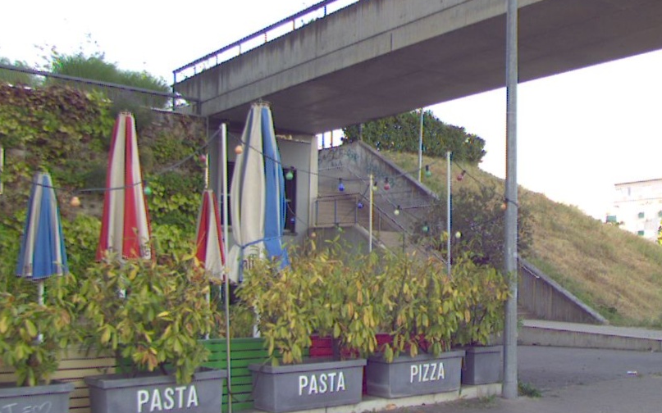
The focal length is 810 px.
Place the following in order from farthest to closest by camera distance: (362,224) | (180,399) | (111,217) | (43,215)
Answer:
(362,224)
(43,215)
(111,217)
(180,399)

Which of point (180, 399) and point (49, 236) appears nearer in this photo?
point (180, 399)

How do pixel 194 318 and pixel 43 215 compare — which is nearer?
pixel 194 318

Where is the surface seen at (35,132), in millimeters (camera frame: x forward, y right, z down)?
(19920, -6688, -1585)

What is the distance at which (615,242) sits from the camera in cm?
2746

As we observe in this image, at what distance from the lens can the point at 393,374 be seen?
8017 millimetres

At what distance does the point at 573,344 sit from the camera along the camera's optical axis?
50.4ft

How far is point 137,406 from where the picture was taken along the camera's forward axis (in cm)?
658

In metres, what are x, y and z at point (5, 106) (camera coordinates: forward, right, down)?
(19.53, -7.19, -2.10)

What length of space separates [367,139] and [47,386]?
73.8 ft

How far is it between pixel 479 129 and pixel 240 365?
2516 centimetres

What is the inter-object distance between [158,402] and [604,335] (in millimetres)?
10993

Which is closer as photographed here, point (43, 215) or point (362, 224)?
point (43, 215)

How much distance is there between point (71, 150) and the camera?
2042cm

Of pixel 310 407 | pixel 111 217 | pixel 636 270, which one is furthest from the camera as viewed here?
pixel 636 270

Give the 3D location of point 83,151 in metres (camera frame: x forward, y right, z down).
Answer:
(20.62, -5.85, -1.24)

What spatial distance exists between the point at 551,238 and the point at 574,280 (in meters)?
3.64

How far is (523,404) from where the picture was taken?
809 centimetres

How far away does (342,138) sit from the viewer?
1133 inches

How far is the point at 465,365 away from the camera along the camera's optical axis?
353 inches

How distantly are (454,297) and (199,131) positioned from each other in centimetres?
1514

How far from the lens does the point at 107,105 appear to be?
2094 centimetres

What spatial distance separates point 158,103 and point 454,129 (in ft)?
37.3
